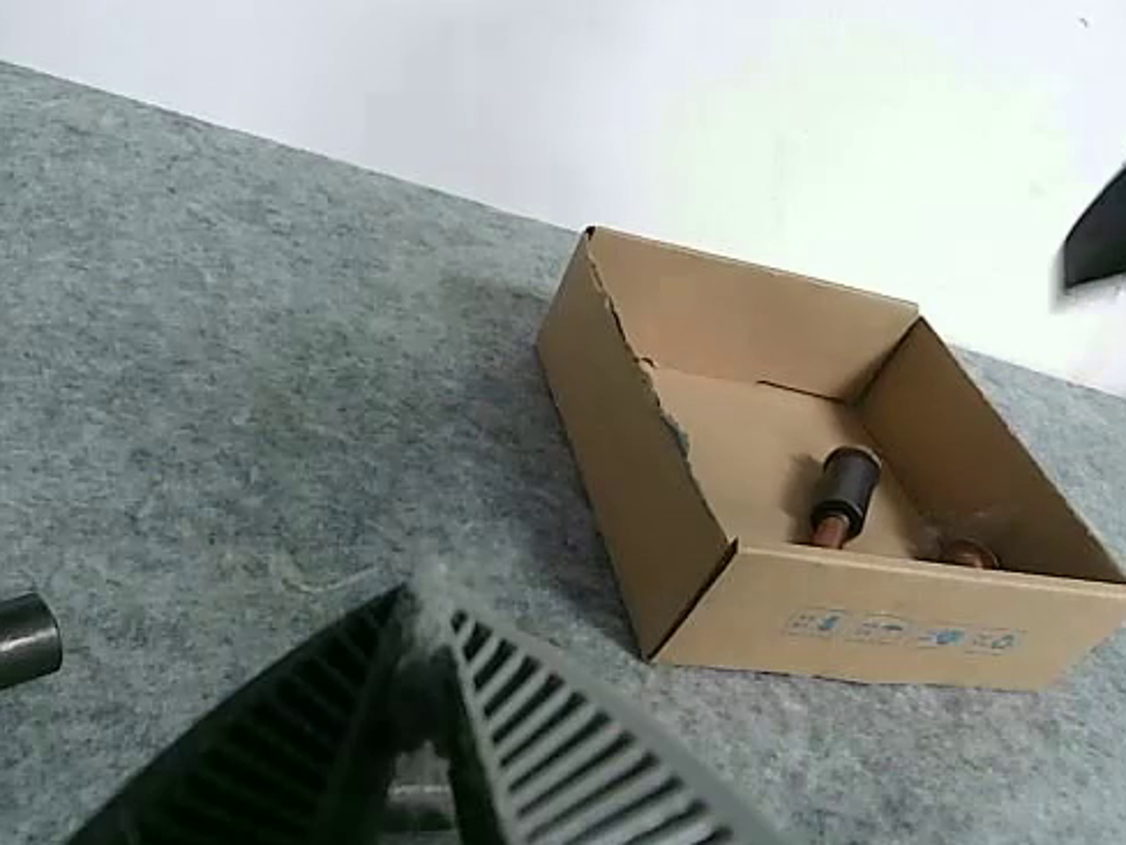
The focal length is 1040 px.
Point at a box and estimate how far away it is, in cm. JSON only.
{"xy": [707, 576], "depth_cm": 26.7}
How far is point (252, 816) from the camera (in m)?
0.093
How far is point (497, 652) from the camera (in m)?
0.118
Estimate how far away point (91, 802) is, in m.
0.206
